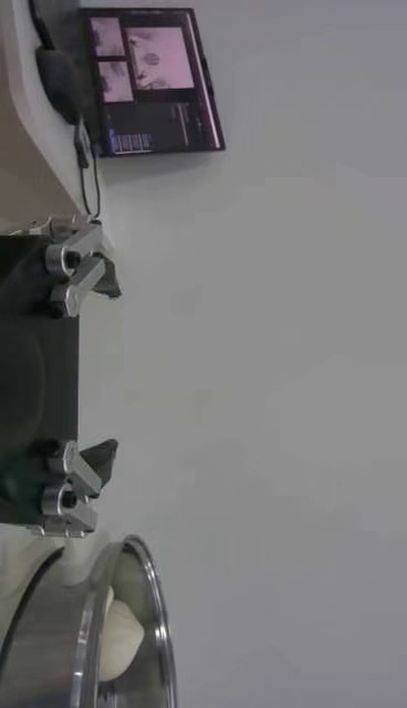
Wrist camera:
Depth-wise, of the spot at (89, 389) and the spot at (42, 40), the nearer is the spot at (42, 40).
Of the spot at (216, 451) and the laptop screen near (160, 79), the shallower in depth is the spot at (216, 451).
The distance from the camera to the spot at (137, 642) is 41.5 centimetres.
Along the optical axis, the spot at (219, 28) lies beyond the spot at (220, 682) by 26.3 centimetres.
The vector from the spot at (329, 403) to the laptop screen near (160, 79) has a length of 75.0 centimetres.
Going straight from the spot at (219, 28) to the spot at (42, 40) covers 55.7 centimetres.
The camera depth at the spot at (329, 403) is 66.9 centimetres.
